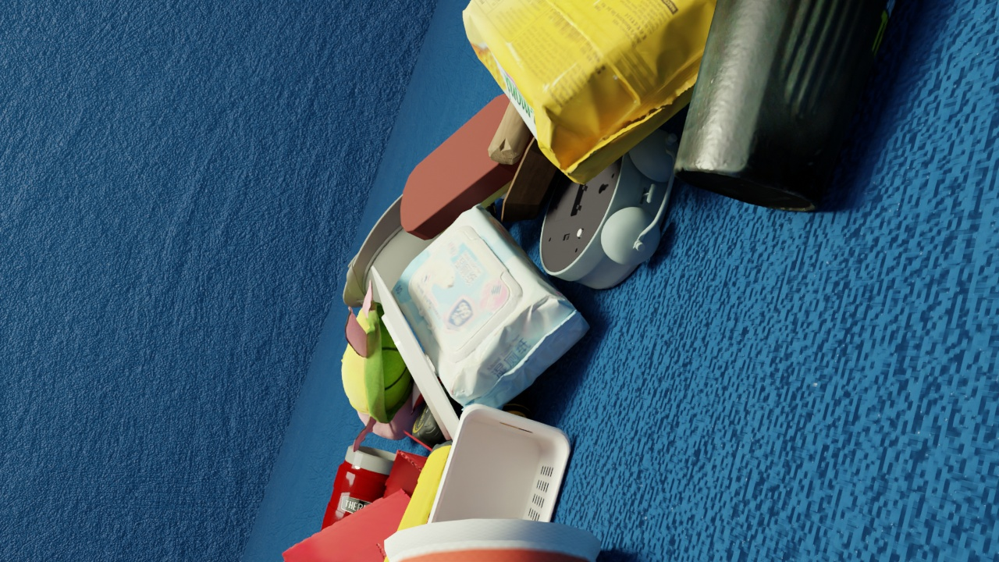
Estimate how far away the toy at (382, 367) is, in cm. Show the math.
Opposite edges: (369, 284), (393, 439)
Actual size ≈ 18.2 cm
Size in the image = √((393 − 369)² + (439 − 284)²) = 157 px
Focal length ≈ 720 px
Depth = focal length × actual size / size in the image = 720 × 18.2 / 157 = 83.5 cm
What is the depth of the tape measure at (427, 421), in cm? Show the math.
Opposite edges: (447, 392), (420, 442)
Actual size ≈ 6.1 cm
Size in the image = √((447 − 420)² + (442 − 392)²) = 57 px
Depth = focal length × actual size / size in the image = 720 × 6.1 / 57 = 77.1 cm
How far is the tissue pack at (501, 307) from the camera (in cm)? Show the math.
Opposite edges: (421, 251), (535, 380)
Actual size ≈ 14.1 cm
Size in the image = √((535 − 421)² + (380 − 251)²) = 172 px
Depth = focal length × actual size / size in the image = 720 × 14.1 / 172 = 59.0 cm
